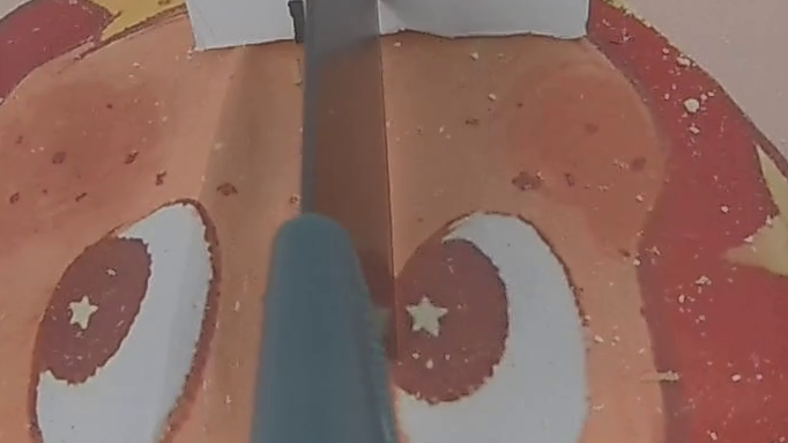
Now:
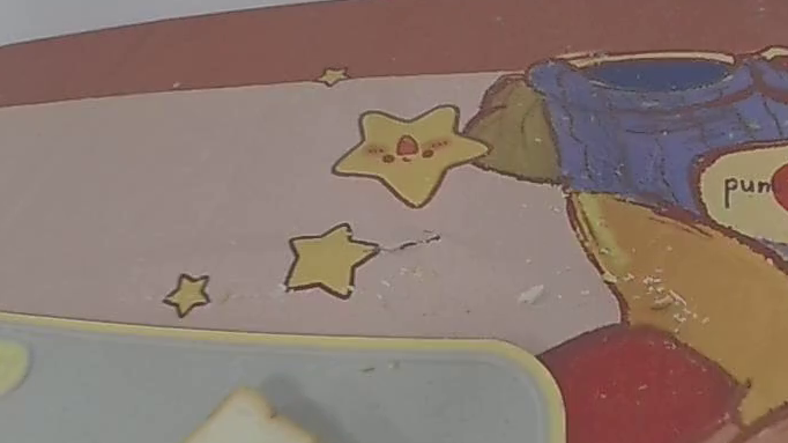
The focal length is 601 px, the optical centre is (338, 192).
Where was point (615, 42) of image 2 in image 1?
out of view
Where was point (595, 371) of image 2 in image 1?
[15, 28]
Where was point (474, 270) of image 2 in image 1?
out of view
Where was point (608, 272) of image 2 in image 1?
out of view
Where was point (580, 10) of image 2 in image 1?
out of view
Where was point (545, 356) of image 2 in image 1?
out of view
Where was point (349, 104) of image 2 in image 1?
out of view
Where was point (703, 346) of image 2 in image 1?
out of view
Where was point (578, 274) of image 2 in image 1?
out of view
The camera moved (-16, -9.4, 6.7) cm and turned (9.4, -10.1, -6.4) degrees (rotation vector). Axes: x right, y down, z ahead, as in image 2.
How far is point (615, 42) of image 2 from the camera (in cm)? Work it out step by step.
In image 1: out of view, so can't triangulate
Depth by eye ≈ 29.2 cm
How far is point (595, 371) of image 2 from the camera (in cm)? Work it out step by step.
In image 1: (15, 28)
Lens distortion: too large to triangulate
Depth by eye ≈ 17.4 cm
